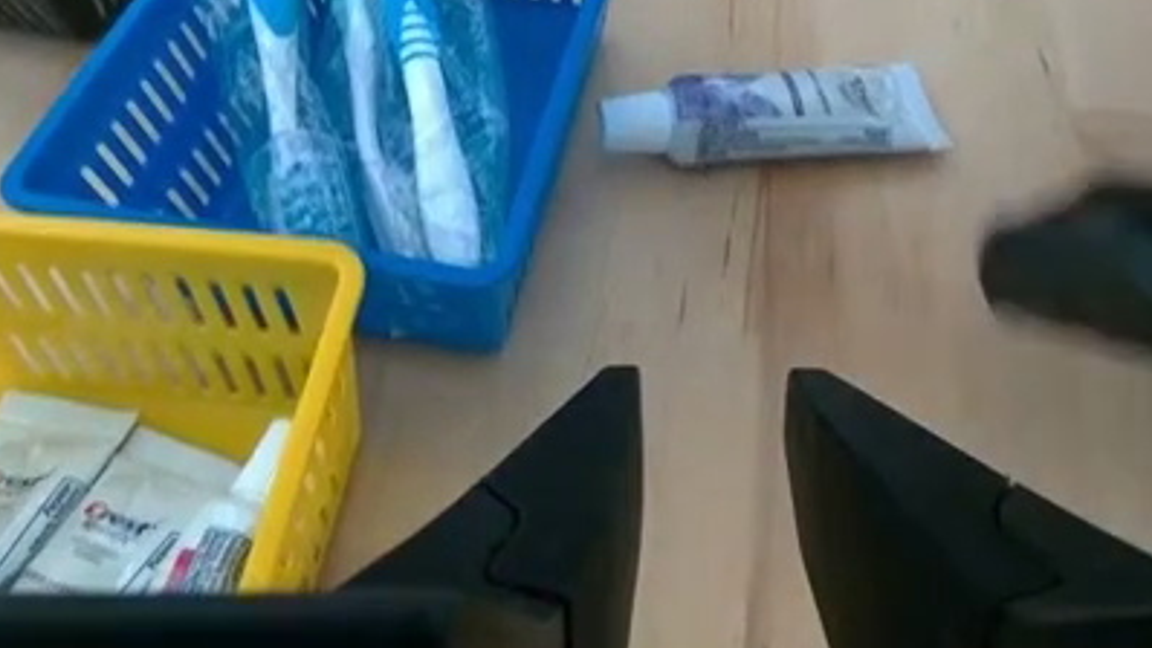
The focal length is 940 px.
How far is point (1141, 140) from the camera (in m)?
0.280
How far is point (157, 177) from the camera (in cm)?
23.6
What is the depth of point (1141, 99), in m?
0.289
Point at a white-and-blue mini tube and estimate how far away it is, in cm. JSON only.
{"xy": [777, 114], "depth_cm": 26.0}
